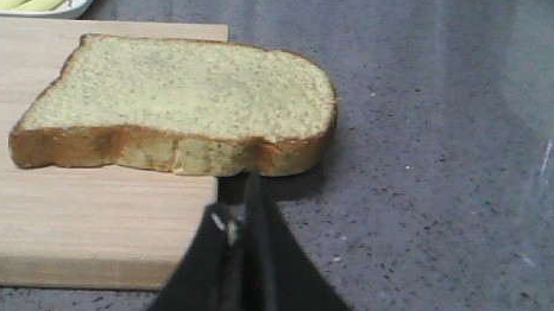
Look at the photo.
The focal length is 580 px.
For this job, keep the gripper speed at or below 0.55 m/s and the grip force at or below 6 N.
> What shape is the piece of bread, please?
It is a flat slice with a rounded end.
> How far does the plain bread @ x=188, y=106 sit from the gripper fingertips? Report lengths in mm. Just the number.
162
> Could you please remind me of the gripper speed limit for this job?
The gripper speed limit is 0.55 m/s.
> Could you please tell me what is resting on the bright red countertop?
The countertop is dark and speckled, not red; bread and a board are on it.
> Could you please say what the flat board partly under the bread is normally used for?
Cutting or preparing food.
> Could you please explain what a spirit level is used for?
A spirit level is used to check whether a surface is perfectly horizontal or vertical.
